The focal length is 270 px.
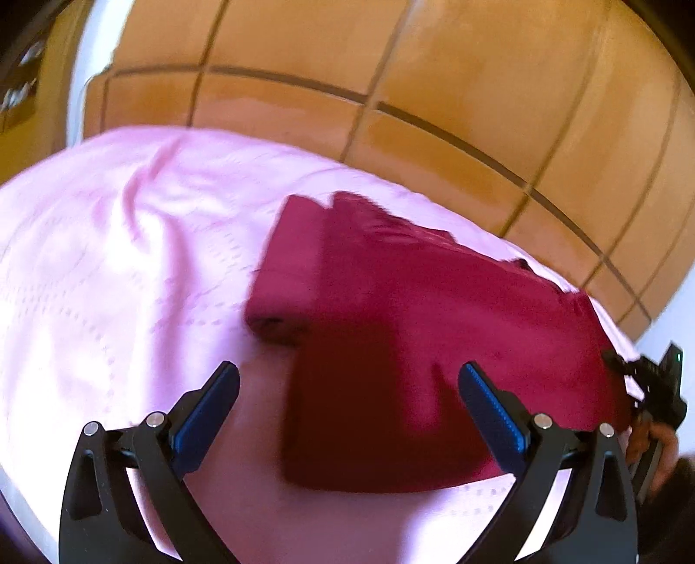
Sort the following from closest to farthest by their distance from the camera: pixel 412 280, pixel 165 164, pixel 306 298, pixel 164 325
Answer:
pixel 164 325 → pixel 306 298 → pixel 412 280 → pixel 165 164

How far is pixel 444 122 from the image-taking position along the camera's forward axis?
0.403m

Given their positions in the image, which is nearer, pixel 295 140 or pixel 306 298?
pixel 306 298

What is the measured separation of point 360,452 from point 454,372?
69 millimetres

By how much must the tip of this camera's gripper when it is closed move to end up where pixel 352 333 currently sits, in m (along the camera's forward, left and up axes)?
(0.010, -0.003, 0.012)

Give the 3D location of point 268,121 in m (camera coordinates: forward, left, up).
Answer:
(0.437, 0.156, 0.333)

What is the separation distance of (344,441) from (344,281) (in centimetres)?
9.6

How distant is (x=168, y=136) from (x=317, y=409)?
449mm

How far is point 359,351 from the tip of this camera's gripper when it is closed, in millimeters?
8

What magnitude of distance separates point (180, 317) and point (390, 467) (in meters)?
0.129

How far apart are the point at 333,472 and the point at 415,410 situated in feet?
0.159

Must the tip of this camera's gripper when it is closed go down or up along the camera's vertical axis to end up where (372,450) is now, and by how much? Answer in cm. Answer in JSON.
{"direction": "down", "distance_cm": 3.5}

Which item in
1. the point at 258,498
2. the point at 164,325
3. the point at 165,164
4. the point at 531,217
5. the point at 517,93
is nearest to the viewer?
the point at 258,498

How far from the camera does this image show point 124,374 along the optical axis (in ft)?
0.307

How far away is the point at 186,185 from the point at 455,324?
11.03 inches

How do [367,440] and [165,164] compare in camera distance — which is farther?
[165,164]

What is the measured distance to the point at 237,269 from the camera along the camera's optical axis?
173 millimetres

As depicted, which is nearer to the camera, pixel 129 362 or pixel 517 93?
pixel 129 362

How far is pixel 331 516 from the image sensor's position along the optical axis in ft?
0.286

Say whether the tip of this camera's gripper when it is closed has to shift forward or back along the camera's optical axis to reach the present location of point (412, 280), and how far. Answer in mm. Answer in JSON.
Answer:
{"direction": "forward", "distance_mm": 49}

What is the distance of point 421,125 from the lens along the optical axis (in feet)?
1.361

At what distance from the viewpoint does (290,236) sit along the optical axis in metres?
0.192

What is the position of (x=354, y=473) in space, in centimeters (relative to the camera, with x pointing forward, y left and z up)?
(9.5, -0.3, -7.8)

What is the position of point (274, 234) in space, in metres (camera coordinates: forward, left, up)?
(0.191, 0.054, 0.041)

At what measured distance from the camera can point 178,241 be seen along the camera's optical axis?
16.4 centimetres

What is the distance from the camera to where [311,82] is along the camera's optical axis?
380 mm

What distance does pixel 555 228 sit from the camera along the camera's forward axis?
19.13 inches
